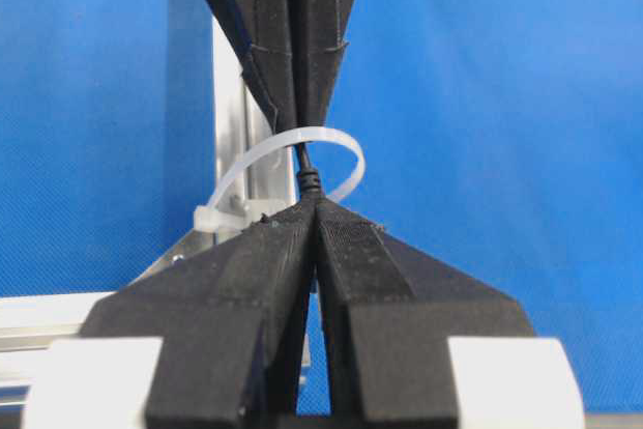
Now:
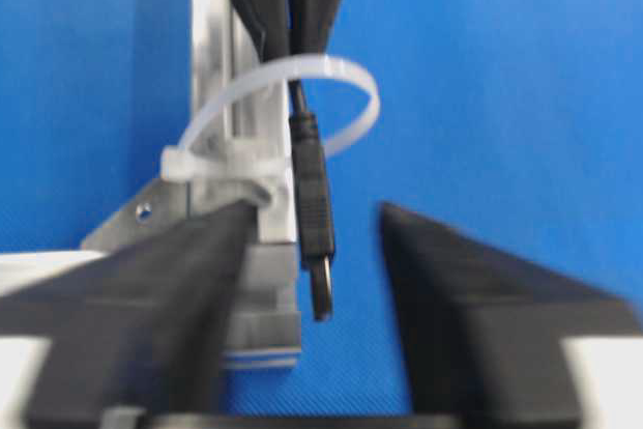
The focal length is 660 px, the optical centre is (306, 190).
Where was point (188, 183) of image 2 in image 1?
[215, 235]
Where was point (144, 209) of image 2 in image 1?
[178, 257]
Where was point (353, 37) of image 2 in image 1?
[343, 128]
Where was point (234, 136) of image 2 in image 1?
[250, 198]
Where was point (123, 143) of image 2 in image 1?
[157, 212]
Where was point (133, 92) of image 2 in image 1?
[164, 172]
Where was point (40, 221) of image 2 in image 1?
[89, 274]
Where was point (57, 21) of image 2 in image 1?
[102, 117]
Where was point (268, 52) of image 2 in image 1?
[279, 127]
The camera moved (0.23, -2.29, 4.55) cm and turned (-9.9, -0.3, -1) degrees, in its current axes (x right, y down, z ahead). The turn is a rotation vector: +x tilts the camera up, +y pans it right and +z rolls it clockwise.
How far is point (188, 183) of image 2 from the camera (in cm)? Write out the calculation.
Match in image 1: (215, 235)
Lens distortion: small
With the camera's turn undone = (215, 235) rotated by (9.9, 0.3, 1) degrees = (218, 119)
Disparity in y = 119 - 183 = -64 px
Pixels from centre = 119 - 190 = -71 px
Depth = (focal length * move down - pixels from centre * move ahead) / disparity = (660 * (-2.29) - (-71) * 4.55) / (-64) = (-1511.4 - (-323.05)) / (-64) = -1188.35 / (-64) = 18.6 cm
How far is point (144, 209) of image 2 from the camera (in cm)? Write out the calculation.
Match in image 1: (178, 257)
Lens distortion: small
With the camera's turn undone = (178, 257) rotated by (9.9, 0.3, 1) degrees = (182, 140)
Disparity in y = 140 - 209 = -69 px
Pixels from centre = 140 - 190 = -50 px
Depth = (focal length * move down - pixels from centre * move ahead) / disparity = (660 * (-2.29) - (-50) * 4.55) / (-69) = (-1511.4 - (-227.5)) / (-69) = -1283.9 / (-69) = 18.6 cm
